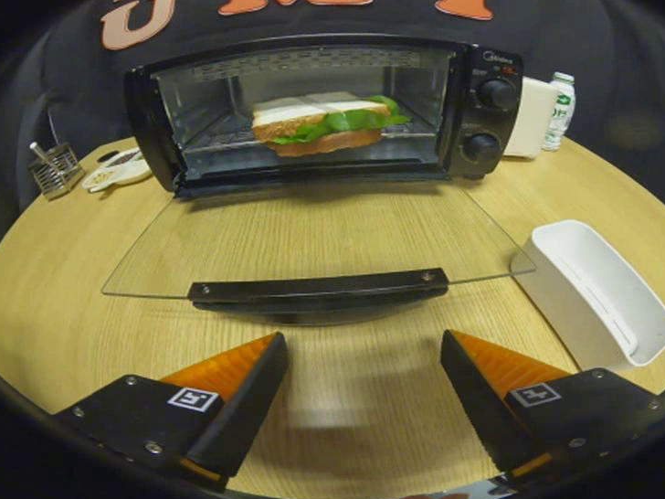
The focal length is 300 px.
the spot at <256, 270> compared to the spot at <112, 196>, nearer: the spot at <256, 270>
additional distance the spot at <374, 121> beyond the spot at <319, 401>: 71 millimetres
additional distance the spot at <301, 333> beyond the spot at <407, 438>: 62 millimetres
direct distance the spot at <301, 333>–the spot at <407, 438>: 106 millimetres
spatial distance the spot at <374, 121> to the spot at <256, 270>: 175 millimetres
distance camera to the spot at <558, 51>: 449 millimetres
